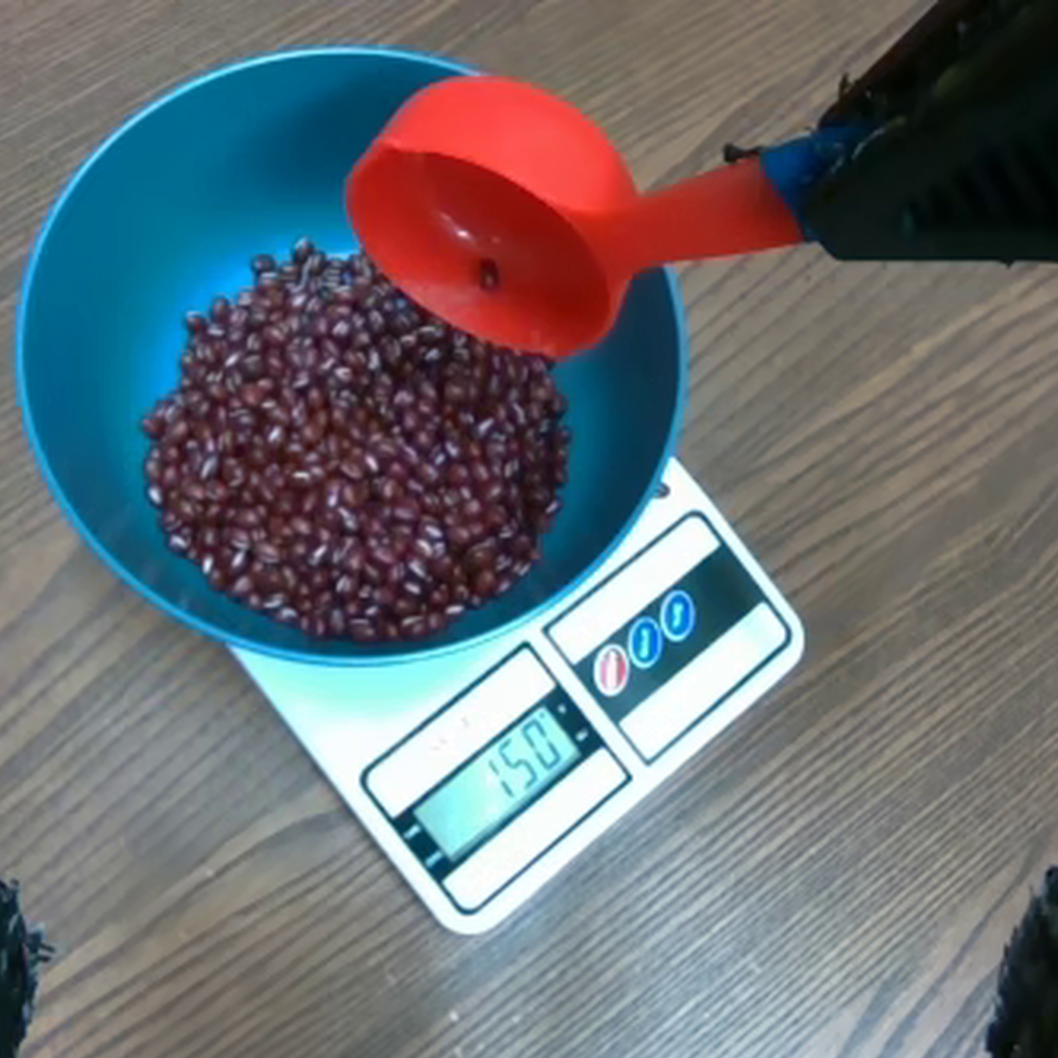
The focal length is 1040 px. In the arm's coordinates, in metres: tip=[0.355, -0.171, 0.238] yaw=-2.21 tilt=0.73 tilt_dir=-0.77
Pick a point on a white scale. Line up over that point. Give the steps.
White scale: at (500, 745)
Going straight down, the gripper lands at: (444, 880)
Gap right in the picture ≈ 0.016 m
Gap up in the picture ≈ 0.041 m
Picture right, in the arm's axes = (cos(yaw), sin(yaw)) = (cos(-2.21), sin(-2.21)) = (-0.597, -0.803)
Picture up, in the arm's axes = (-sin(yaw), cos(yaw)) = (0.803, -0.597)
Move = gap right × picture right + gap up × picture up = 0.016 × (-0.597, -0.803) + 0.041 × (0.803, -0.597) = (0.023, -0.037) m
Goal = tip + move = (0.355, -0.171) + (0.023, -0.037) = (0.378, -0.208) m
Length of the move = √(0.023² + (-0.037)²) = 0.044 m
Lined up before moving (within 0.02 m)? 0.044 ≥ 0.02, so no
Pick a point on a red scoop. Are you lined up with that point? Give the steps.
Red scoop: at (513, 233)
Going straight down, the gripper lands at: (444, 880)
Gap right in the picture ≈ 0.006 m
Gap up in the picture ≈ 0.138 m
Picture right, in the arm's axes = (cos(yaw), sin(yaw)) = (cos(-2.21), sin(-2.21)) = (-0.597, -0.803)
Picture up, in the arm's axes = (-sin(yaw), cos(yaw)) = (0.803, -0.597)
Move = gap right × picture right + gap up × picture up = 0.006 × (-0.597, -0.803) + 0.138 × (0.803, -0.597) = (0.107, -0.087) m
Goal = tip + move = (0.355, -0.171) + (0.107, -0.087) = (0.462, -0.258) m
Length of the move = √(0.107² + (-0.087)²) = 0.138 m
Lined up (within 0.02 m)? 0.138 ≥ 0.02, so no
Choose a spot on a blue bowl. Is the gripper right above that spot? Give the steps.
Blue bowl: at (217, 176)
Going straight down, the gripper lands at: (444, 880)
Gap right in the picture ≈ -0.073 m
Gap up in the picture ≈ 0.194 m
Picture right, in the arm's axes = (cos(yaw), sin(yaw)) = (cos(-2.21), sin(-2.21)) = (-0.597, -0.803)
Picture up, in the arm's axes = (-sin(yaw), cos(yaw)) = (0.803, -0.597)
Move = gap right × picture right + gap up × picture up = -0.073 × (-0.597, -0.803) + 0.194 × (0.803, -0.597) = (0.199, -0.057) m
Goal = tip + move = (0.355, -0.171) + (0.199, -0.057) = (0.554, -0.228) m
Length of the move = √(0.199² + (-0.057)²) = 0.207 m
Lined up (within 0.02 m)? 0.207 ≥ 0.02, so no
